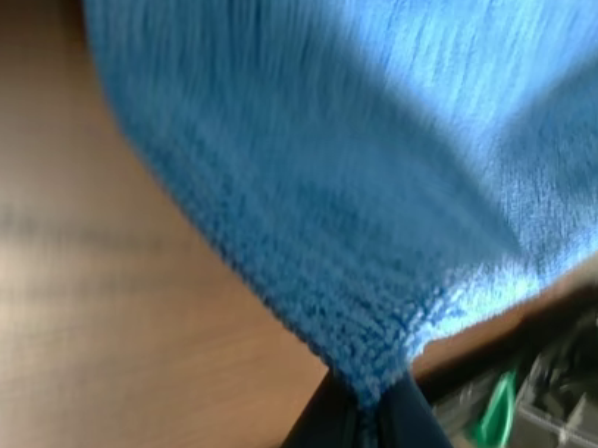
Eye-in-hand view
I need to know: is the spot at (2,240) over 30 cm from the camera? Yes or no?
no
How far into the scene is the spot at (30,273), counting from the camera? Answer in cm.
From the viewpoint of this photo, the spot at (30,273) is 12.9 cm away.
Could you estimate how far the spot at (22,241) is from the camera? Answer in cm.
The spot at (22,241) has a depth from the camera of 12.4 cm.
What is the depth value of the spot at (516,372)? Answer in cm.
In this image, the depth of the spot at (516,372) is roughly 35.8 cm.
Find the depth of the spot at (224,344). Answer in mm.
The spot at (224,344) appears at a camera distance of 183 mm.
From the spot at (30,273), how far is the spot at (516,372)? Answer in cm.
Measured point to point, the spot at (30,273) and the spot at (516,372) are 34.6 cm apart.
